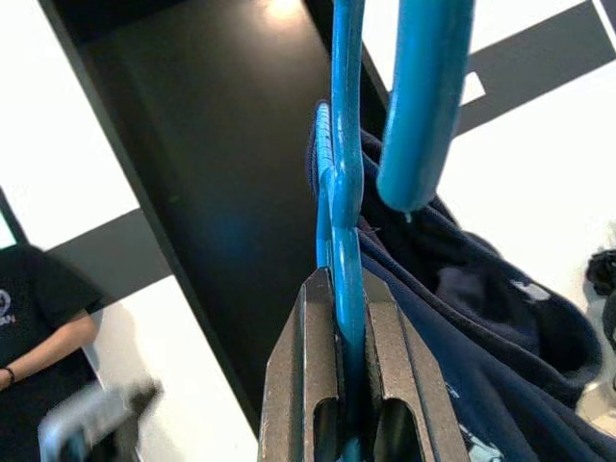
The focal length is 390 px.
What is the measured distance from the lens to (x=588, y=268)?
1196mm

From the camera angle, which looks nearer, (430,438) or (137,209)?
(430,438)

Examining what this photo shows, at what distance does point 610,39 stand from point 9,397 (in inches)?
78.04

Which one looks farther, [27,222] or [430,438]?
[27,222]

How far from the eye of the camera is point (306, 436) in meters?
0.060

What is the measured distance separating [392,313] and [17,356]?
3.690 feet

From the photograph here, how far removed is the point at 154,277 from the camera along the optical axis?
108.8cm

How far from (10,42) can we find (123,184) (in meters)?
0.502

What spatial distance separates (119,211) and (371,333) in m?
1.150

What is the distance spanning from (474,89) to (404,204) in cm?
134.3

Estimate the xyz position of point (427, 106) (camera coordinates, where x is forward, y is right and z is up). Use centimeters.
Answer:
(6.1, 1.9, 1.8)

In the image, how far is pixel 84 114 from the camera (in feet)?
3.583

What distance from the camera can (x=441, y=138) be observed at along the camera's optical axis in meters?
0.063

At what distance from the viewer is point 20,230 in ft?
3.478

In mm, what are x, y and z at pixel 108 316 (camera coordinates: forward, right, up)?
(1078, -565, -269)

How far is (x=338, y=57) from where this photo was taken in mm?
85

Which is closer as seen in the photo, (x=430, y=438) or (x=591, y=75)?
(x=430, y=438)

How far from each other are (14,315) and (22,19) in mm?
817

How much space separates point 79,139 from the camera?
3.567 ft

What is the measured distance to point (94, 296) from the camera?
1029 millimetres

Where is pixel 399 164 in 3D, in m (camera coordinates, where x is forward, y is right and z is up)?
(0.064, 0.015, 0.010)
